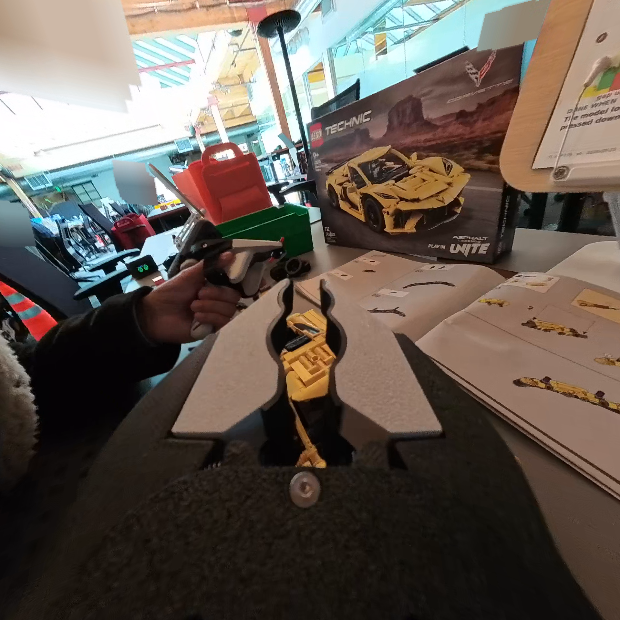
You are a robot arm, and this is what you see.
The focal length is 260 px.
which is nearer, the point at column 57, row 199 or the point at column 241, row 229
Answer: the point at column 241, row 229
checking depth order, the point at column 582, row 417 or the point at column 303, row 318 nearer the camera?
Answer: the point at column 582, row 417
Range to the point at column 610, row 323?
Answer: approx. 0.237 m
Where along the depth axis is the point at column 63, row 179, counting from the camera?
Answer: approx. 4.679 m
